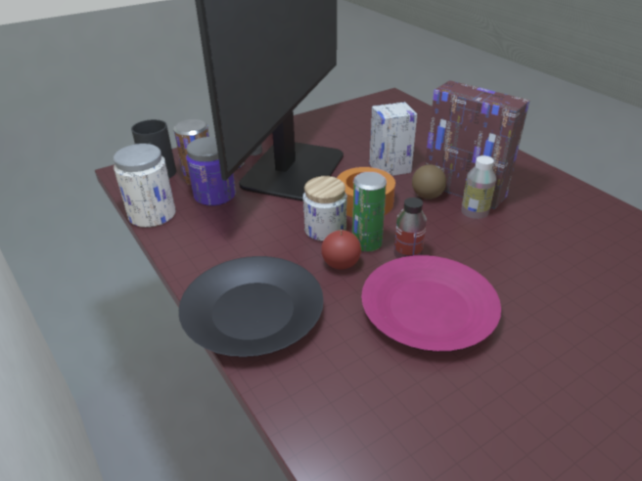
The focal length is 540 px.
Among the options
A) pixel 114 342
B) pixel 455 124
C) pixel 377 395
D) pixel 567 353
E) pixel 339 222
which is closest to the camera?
pixel 377 395

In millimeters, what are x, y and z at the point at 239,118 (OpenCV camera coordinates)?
(-131, -196, 871)

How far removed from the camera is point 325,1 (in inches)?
44.76

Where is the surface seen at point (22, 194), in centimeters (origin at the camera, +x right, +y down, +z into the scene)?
(-130.2, -20.2, 236.5)

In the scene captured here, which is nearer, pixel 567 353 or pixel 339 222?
pixel 567 353

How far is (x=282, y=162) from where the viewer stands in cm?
112.8

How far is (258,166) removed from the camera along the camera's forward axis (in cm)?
115.9

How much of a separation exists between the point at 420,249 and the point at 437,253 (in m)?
0.044

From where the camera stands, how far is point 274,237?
97.3 centimetres

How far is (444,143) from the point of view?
103.3 cm

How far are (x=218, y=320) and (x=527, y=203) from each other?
63.9 centimetres

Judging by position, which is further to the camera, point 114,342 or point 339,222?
point 114,342

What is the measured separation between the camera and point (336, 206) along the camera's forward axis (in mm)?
915

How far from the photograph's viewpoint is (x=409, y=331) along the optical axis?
774 millimetres

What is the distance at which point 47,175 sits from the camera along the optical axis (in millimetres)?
2491

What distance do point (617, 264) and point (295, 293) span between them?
0.546 m

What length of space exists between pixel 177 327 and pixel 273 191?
0.818m
